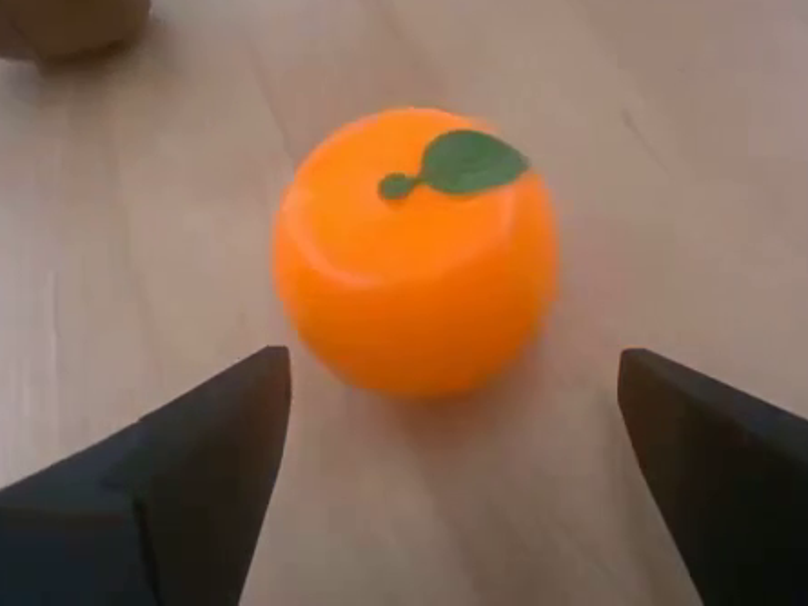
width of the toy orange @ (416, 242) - 0.048 m
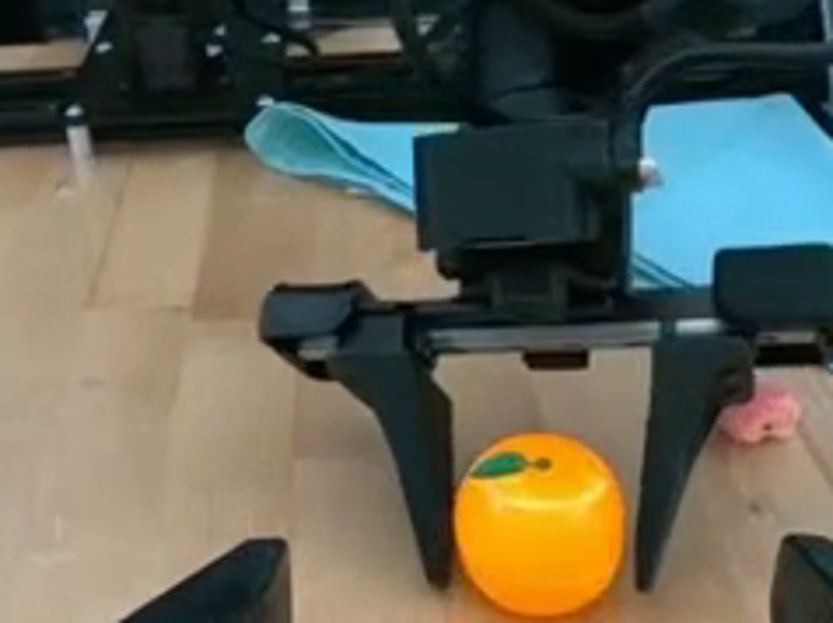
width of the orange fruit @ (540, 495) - 0.049 m
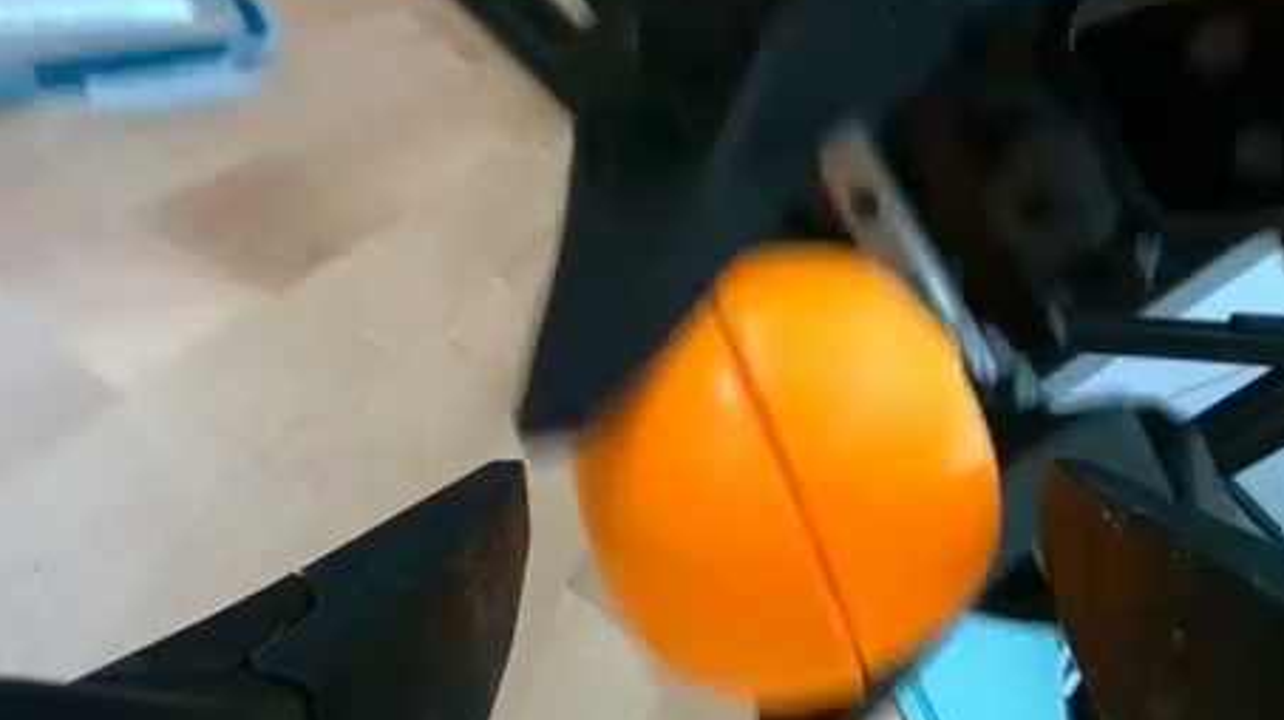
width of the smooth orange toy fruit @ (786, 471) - 0.051 m
